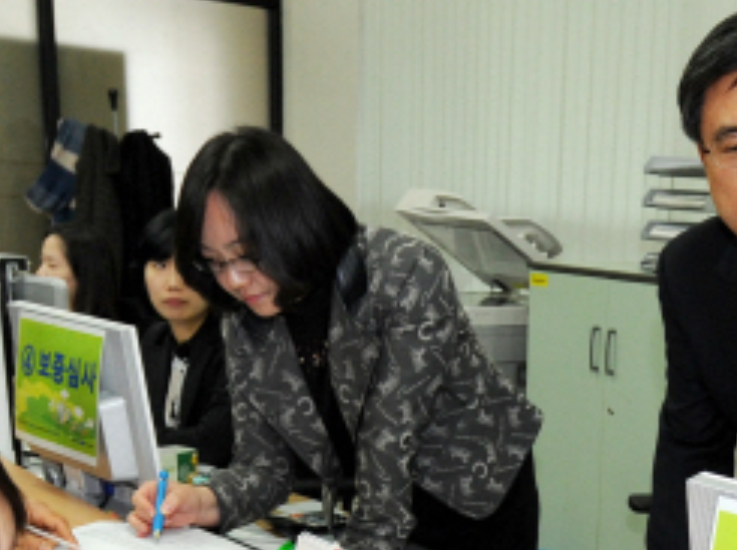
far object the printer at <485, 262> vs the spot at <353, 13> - the spot at <353, 13>
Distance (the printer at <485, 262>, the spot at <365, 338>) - 1.7 m
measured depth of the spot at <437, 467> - 2.1 m
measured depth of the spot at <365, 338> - 2.0 m
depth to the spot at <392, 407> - 2.0 m
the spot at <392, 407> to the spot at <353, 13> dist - 2.9 m
